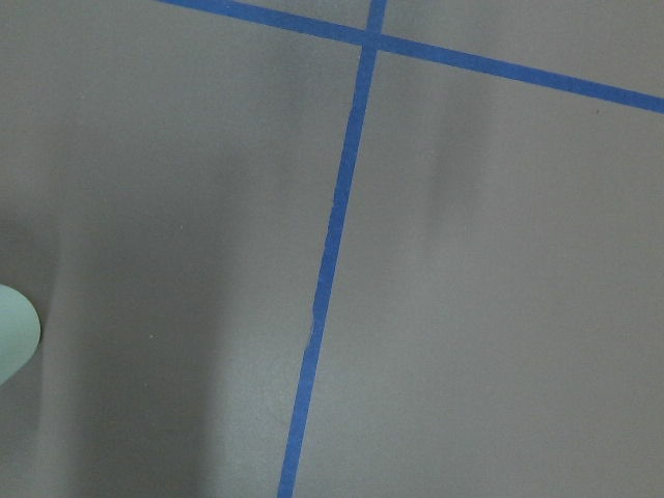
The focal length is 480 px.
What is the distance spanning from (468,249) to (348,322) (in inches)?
3.75

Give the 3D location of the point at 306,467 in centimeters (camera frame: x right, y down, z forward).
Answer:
(-1.7, 15.0, 32.5)

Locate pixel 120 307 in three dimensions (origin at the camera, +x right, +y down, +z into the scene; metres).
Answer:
(-0.136, 0.039, 0.307)

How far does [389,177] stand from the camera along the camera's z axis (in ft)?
1.039

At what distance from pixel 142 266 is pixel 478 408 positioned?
24.6 cm

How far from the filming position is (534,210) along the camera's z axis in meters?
0.327

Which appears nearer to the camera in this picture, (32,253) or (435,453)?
(32,253)

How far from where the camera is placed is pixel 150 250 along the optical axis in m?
0.307

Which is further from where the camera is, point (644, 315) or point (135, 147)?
point (644, 315)

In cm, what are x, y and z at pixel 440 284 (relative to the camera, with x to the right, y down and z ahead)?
(7.3, 2.5, 32.4)

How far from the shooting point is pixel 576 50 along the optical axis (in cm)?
32.2

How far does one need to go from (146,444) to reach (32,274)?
0.132m

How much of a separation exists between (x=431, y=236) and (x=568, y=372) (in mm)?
139

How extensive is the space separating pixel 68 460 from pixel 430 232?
0.918ft

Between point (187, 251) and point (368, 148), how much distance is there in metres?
0.136

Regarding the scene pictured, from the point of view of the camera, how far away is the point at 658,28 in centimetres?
32.6

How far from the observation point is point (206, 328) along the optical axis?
313mm

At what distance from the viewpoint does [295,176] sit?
31.1 centimetres

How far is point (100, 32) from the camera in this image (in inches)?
11.64

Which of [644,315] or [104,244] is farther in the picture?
[644,315]

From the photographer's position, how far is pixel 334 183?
0.314m
